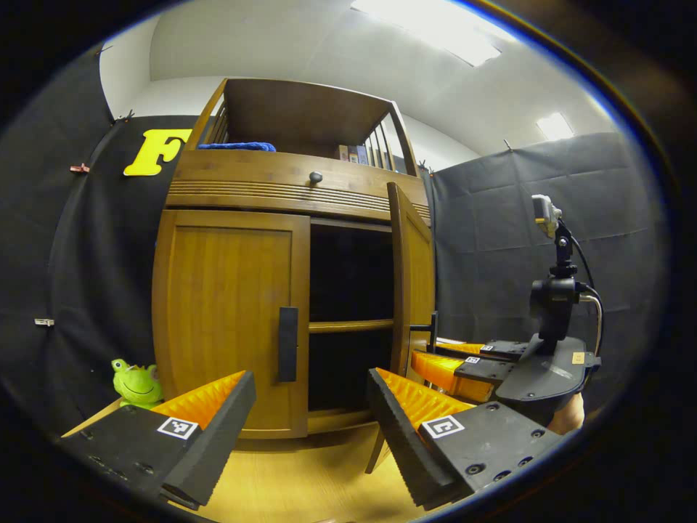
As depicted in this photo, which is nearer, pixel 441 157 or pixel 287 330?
pixel 287 330

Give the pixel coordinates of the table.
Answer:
(296, 487)

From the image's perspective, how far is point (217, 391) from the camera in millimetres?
96

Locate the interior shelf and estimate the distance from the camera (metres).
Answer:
(351,326), 0.436 metres

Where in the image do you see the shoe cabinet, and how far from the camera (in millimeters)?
(282, 290), 398 millimeters

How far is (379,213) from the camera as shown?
0.493 meters

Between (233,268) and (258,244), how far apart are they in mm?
67

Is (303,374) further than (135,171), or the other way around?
(135,171)

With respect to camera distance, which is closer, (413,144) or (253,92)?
(253,92)

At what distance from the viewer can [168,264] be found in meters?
0.315

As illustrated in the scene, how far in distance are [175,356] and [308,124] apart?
97.1 centimetres

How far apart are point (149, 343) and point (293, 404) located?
2.219 ft

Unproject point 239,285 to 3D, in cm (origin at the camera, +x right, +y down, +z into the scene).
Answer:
(-18.9, 4.9, 37.0)

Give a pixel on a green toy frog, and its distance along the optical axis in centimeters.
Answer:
(135, 383), 28.8 centimeters

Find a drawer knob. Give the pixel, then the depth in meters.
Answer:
[316, 176], 0.432 meters

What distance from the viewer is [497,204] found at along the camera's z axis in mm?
1106

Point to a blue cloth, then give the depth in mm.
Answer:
(230, 146), 440 mm

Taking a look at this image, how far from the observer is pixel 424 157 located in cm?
174.9

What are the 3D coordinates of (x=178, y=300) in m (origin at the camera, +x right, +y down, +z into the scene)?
(-0.291, 0.077, 0.318)

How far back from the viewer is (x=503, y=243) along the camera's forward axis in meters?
1.070

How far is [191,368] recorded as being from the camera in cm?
30.7

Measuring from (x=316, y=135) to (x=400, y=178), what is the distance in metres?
0.548

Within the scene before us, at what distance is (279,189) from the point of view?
42.3 cm
